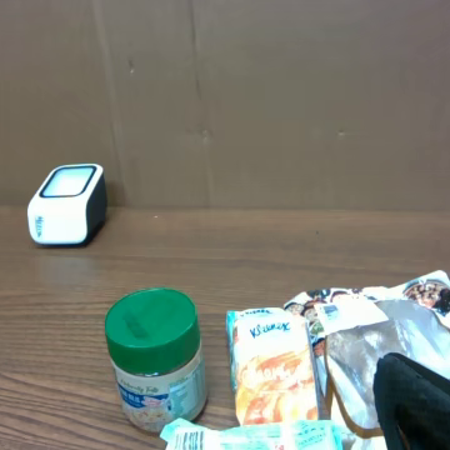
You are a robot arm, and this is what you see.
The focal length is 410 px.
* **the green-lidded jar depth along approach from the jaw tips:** 137 mm
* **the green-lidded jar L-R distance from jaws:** 19 mm to the left
